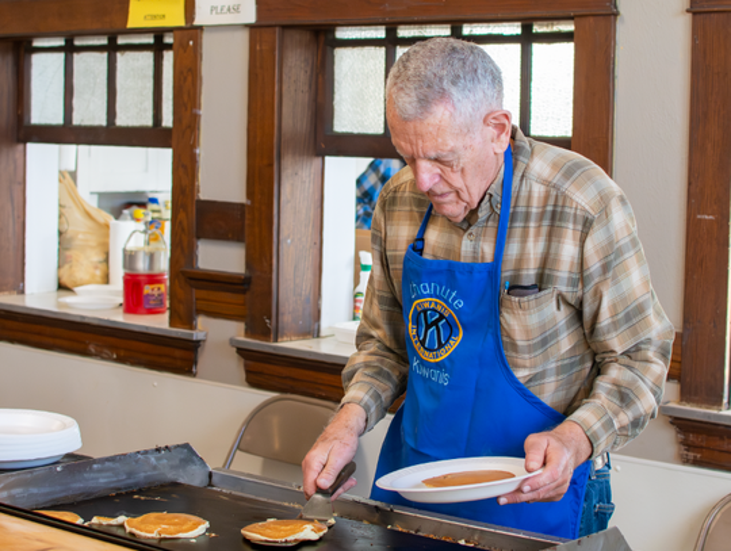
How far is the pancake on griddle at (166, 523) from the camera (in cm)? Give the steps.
Opposite edges: (123, 525), (209, 525)
True size ≈ 10.1 cm
Size in the image = 209 − 123 = 86 px
Focal length ≈ 1590 px
Depth = focal length × true size / size in the image = 1590 × 10.1 / 86 = 186.7 cm
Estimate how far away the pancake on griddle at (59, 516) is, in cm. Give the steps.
Opposite edges: (35, 510), (83, 523)
True size ≈ 5.9 cm
Size in the image = √((83 − 35)² + (523 − 510)²) = 50 px
Depth = focal length × true size / size in the image = 1590 × 5.9 / 50 = 187.6 cm
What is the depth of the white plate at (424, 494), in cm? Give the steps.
Opposite edges: (377, 487), (541, 471)
True size ≈ 18.8 cm
Size in the image = √((541 − 377)² + (487 − 471)²) = 165 px
Depth = focal length × true size / size in the image = 1590 × 18.8 / 165 = 181.2 cm
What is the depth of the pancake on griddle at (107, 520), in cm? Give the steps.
Opposite edges: (88, 521), (125, 521)
True size ≈ 4.4 cm
Size in the image = 125 − 88 = 37 px
Depth = focal length × true size / size in the image = 1590 × 4.4 / 37 = 189.1 cm
